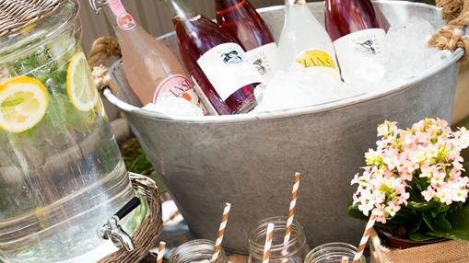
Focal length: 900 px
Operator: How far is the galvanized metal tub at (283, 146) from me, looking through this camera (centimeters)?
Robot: 105.3 centimeters
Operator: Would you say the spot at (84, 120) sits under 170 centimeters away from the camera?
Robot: yes
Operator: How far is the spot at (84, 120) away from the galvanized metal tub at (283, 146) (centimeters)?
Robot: 25.9 centimeters
